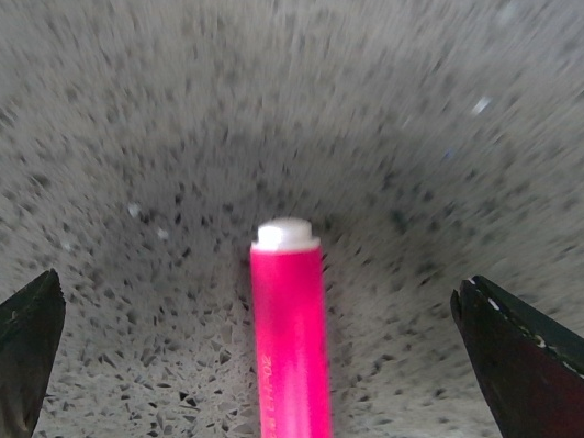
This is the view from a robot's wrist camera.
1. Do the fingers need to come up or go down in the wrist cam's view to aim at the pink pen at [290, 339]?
Down.
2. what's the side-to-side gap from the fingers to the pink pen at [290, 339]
Right 0.7 cm.
